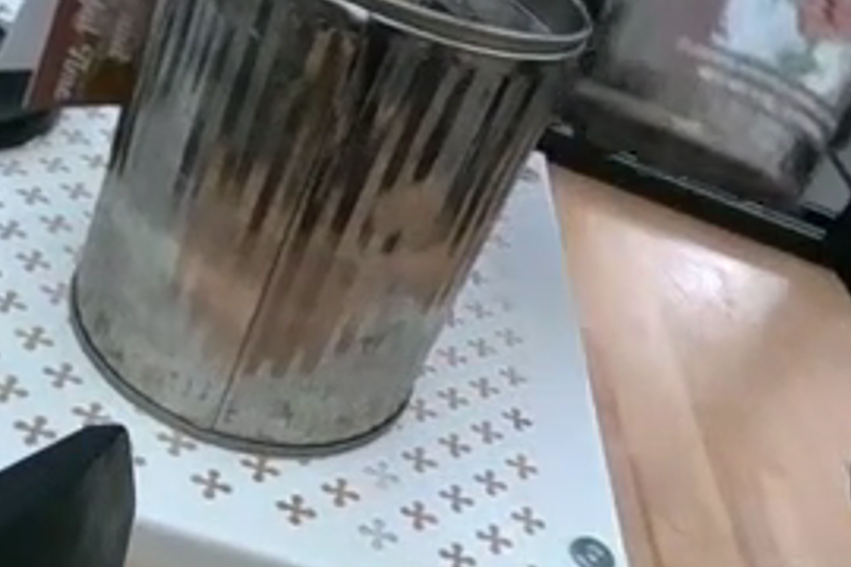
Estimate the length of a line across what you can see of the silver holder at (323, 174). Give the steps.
Physical span ≈ 6.7 cm
Edges: (132, 86), (481, 247)
Span in pixels = √((481 − 132)² + (247 − 86)²) = 384 px
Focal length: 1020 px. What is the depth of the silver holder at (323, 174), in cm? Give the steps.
Distance from the camera = focal length × physical span / span in pixels = 1020 × 6.7 / 384 = 17.8 cm
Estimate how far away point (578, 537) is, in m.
0.210
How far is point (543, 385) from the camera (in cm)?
25.1
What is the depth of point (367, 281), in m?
0.177
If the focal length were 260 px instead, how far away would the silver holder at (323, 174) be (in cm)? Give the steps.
Distance from the camera = focal length × physical span / span in pixels = 260 × 6.7 / 384 = 4.5 cm
